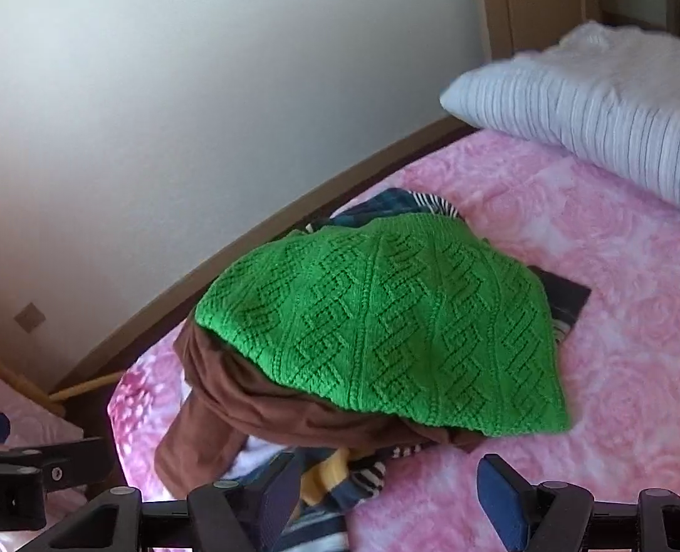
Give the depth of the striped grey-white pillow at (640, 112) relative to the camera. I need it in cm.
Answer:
55.6 centimeters
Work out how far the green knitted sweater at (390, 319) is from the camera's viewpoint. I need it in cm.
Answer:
46.4 centimeters
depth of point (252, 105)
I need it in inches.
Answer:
54.2 inches
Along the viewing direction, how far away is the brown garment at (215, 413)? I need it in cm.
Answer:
47.7 centimeters
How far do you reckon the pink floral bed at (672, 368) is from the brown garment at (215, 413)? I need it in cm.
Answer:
53.3 centimeters
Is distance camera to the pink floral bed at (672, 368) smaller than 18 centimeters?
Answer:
no
